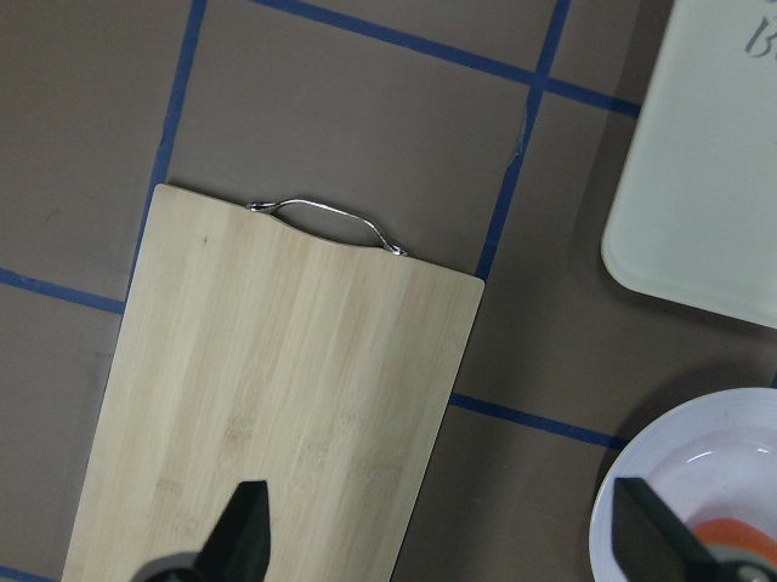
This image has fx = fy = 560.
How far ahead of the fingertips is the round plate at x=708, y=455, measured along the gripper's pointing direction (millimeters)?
253 mm
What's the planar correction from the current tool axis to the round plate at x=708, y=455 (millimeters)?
right: 223 mm; down: 93 mm
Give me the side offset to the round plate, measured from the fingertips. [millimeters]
right: 223 mm
